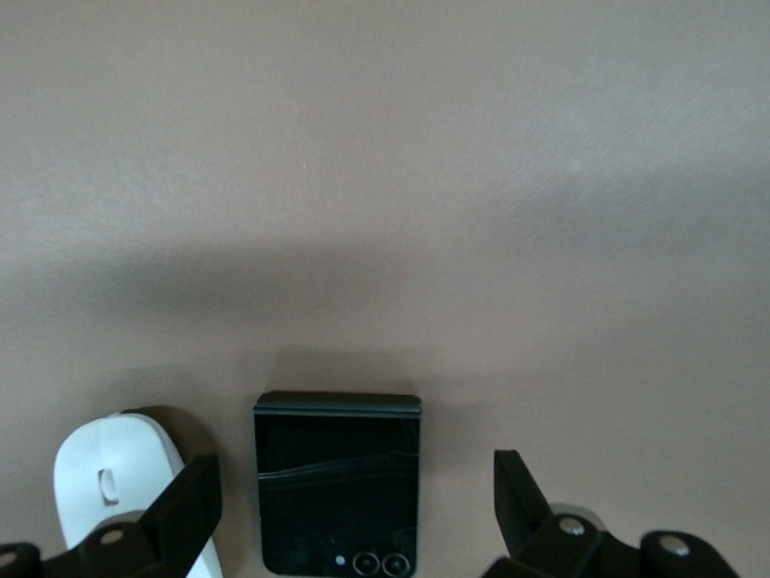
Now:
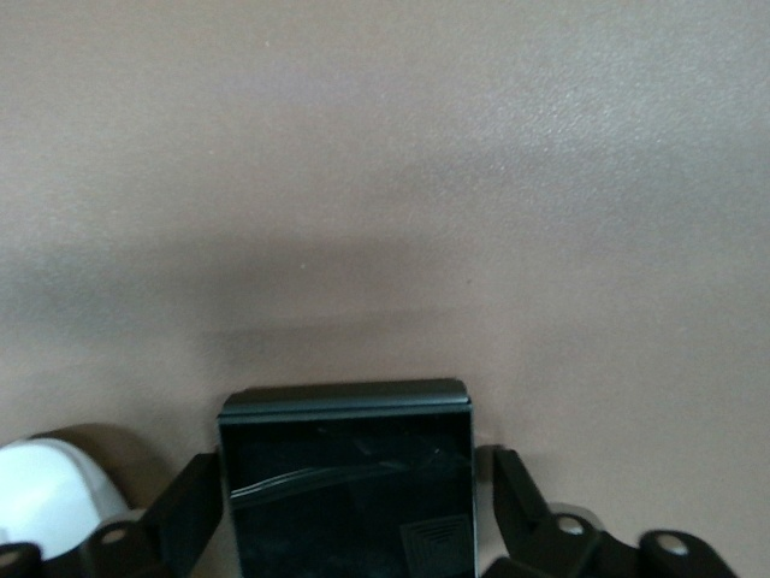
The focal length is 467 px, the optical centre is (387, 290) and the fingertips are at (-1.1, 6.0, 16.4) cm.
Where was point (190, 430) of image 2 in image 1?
[231, 416]
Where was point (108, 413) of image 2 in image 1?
[177, 399]
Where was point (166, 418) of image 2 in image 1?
[215, 406]
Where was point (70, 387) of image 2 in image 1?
[152, 377]
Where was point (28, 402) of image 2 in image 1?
[123, 387]
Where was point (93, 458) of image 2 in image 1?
[166, 430]
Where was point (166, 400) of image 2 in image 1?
[216, 393]
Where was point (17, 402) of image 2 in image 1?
[116, 386]
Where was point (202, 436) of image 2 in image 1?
[240, 421]
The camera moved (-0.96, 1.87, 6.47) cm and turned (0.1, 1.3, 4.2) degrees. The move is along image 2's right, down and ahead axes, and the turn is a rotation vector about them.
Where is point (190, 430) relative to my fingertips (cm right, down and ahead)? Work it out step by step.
Same point in image 1: (231, 416)
Lens distortion: small
Corrected for the turn = (231, 416) rotated by (-0.1, -1.3, -4.2) degrees = (229, 429)
Shift in x = 229 - 190 = 39 px
Pixels from centre = 229 - 387 = -158 px
Depth = (focal length · move right - pixels from centre · move ahead) / shift = (467 · (-0.96) - (-158) · 6.47) / 39 = (-448.32 - (-1022.26)) / 39 = 573.94 / 39 = 14.7 cm
Right of the camera = (x - centre x) · depth / focal length = (190 - 387) · 14.7 / 467 = -6.2 cm
Down from the camera = (y - centre y) · depth / focal length = (430 - 290) · 14.7 / 467 = 4.4 cm
From the fingertips = (right, down, depth) - fingertips = (-6.2, 4.4, 14.7) - (-1.1, 6.0, 16.4) = (-5.1, -1.6, -1.7) cm
Would the fingertips close on that exact spot? no
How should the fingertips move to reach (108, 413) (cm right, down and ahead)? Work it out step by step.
Same point in image 1: (177, 399)
Lens distortion: small
Corrected for the turn = (177, 399) rotated by (-0.1, -1.3, -4.2) degrees = (173, 417)
Shift in x = 173 - 108 = 65 px
Pixels from centre = 173 - 387 = -214 px
Depth = (focal length · move right - pixels from centre · move ahead) / shift = (467 · (-0.96) - (-214) · 6.47) / 65 = (-448.32 - (-1384.58)) / 65 = 936.26 / 65 = 14.4 cm
Right of the camera = (x - centre x) · depth / focal length = (108 - 387) · 14.4 / 467 = -8.6 cm
Down from the camera = (y - centre y) · depth / focal length = (413 - 290) · 14.4 / 467 = 3.8 cm
From the fingertips = (right, down, depth) - fingertips = (-8.6, 3.8, 14.4) - (-1.1, 6.0, 16.4) = (-7.5, -2.2, -2.0) cm
Would the fingertips close on that exact spot? no
